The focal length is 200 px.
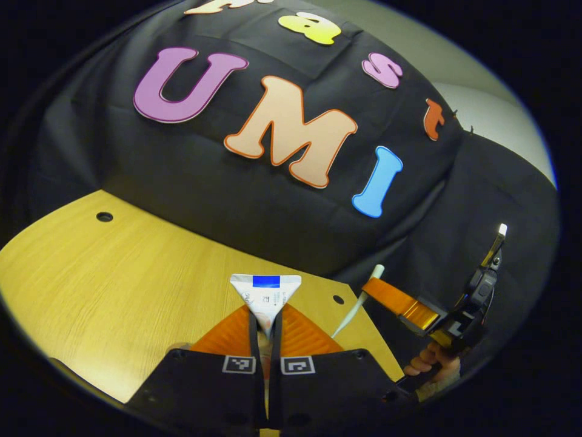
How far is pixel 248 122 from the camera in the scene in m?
0.466

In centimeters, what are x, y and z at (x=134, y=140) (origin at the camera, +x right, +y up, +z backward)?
(-45.1, 27.3, -39.4)

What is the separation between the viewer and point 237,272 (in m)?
0.542

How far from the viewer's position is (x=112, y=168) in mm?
407

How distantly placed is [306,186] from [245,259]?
0.340 m

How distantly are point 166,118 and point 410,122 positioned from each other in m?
0.844

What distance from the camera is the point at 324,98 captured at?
0.477 metres

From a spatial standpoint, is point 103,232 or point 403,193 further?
point 403,193

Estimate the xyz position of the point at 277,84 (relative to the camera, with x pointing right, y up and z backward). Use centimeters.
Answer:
(-2.5, 43.4, -42.8)

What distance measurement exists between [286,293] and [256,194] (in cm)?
48.1

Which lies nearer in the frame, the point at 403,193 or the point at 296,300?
the point at 296,300

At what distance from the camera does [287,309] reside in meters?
0.123

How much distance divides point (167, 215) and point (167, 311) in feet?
1.220

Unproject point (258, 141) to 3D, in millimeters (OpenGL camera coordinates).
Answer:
(-85, 245, -497)

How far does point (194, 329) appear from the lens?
292 millimetres

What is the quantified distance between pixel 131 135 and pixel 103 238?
35.1cm

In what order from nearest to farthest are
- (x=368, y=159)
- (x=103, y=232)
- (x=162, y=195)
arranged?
(x=103, y=232) → (x=162, y=195) → (x=368, y=159)

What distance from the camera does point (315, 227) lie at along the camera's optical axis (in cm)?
66.7

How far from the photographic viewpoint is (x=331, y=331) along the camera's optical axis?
0.477 m

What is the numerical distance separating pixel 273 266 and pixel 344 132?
1.882 feet

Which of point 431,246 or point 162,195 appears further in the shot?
point 431,246

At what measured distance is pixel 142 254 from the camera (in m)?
0.377

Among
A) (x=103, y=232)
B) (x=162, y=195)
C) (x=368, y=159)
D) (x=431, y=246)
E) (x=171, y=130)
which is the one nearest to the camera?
(x=103, y=232)
